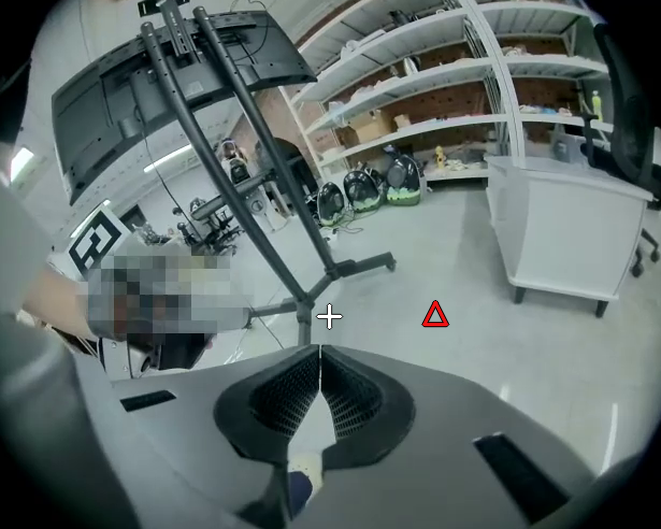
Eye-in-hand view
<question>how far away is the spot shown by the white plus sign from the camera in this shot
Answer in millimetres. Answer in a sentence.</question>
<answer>It's roughly 720 millimeters from the lens.</answer>
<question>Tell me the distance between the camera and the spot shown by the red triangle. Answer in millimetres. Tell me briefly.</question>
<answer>Somewhere near 532 millimeters.</answer>
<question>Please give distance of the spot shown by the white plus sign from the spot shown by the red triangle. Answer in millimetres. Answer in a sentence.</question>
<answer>It comes to 436 millimeters.</answer>
